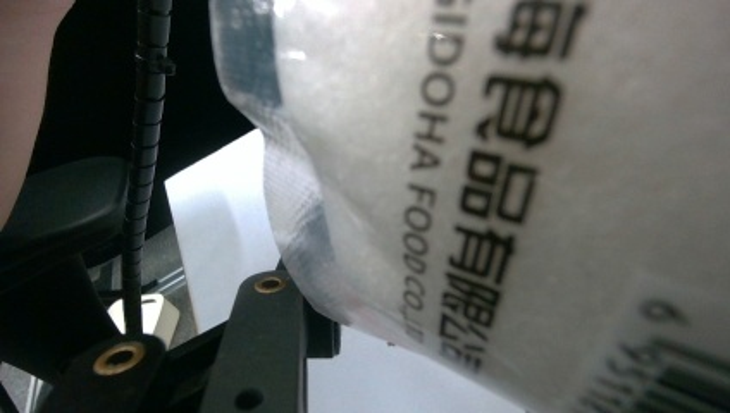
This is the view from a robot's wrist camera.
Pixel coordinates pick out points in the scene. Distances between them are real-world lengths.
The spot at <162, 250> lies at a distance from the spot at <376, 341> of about 130.7 centimeters.
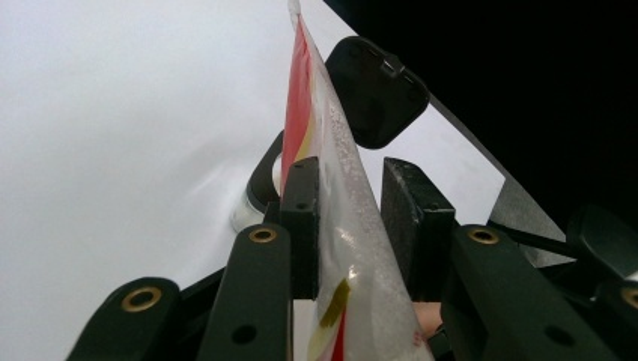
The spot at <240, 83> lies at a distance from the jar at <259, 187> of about 17.0 centimeters.
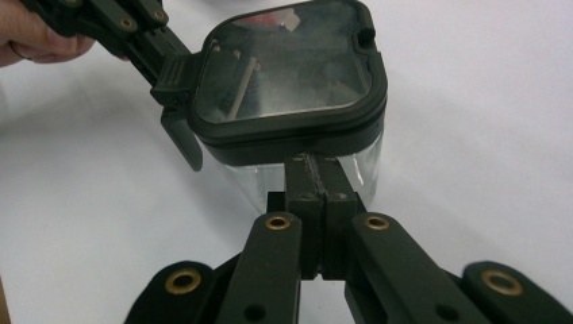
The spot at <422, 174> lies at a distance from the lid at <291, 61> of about 10.3 centimeters.
